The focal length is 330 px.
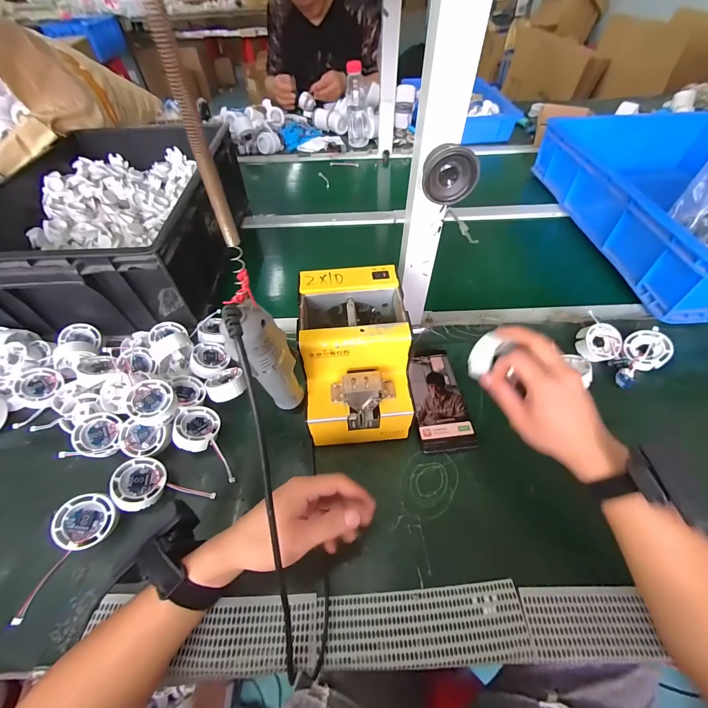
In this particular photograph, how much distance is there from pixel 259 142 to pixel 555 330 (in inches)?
37.31

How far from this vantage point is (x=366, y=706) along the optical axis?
15.51 inches

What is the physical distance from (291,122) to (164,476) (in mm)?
1116

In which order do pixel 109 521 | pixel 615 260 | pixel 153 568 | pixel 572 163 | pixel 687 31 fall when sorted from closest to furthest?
pixel 153 568, pixel 109 521, pixel 615 260, pixel 572 163, pixel 687 31

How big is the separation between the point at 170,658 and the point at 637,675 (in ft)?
1.650

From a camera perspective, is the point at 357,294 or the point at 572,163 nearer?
the point at 357,294

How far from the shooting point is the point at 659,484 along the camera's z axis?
0.866 feet

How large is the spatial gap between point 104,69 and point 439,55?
39.50 inches

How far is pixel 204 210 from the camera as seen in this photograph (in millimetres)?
573

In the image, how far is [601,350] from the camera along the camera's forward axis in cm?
48.4

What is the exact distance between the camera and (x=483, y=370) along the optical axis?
1.222 ft

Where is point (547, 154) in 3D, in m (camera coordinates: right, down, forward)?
(0.476, -0.491, 0.805)

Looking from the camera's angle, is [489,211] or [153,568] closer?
[153,568]

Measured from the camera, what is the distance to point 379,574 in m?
0.342

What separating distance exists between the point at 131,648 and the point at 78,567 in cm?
14.9

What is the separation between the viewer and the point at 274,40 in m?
1.258

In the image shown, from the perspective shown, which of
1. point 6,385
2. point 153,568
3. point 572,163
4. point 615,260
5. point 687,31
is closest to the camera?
point 153,568

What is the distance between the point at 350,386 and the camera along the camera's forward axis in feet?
1.197

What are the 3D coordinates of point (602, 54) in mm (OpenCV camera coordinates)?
(1353, -1629, 1777)

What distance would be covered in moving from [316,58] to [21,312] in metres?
1.357

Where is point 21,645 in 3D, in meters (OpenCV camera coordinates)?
(-0.315, 0.276, 0.309)

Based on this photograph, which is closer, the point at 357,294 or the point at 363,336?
the point at 363,336

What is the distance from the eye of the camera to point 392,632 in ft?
1.021
